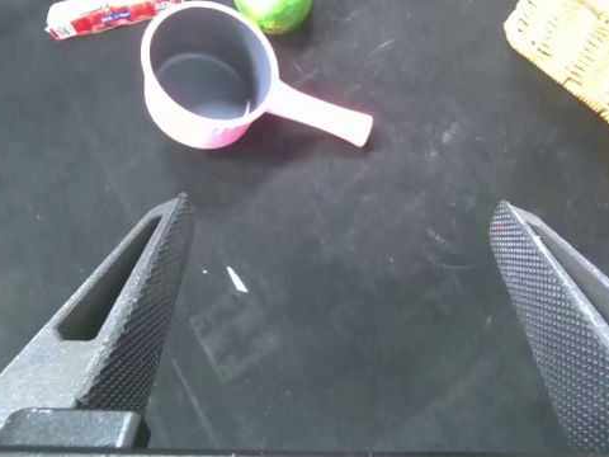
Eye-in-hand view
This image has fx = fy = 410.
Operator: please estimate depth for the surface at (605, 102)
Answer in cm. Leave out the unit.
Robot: 27.1
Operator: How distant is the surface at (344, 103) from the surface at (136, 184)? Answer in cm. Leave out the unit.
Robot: 17.3
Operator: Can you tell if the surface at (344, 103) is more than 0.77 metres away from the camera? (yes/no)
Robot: No.
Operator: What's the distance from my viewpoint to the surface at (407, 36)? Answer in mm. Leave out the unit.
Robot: 328
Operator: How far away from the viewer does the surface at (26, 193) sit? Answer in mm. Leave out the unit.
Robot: 336
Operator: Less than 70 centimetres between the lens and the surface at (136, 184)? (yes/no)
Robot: Yes.
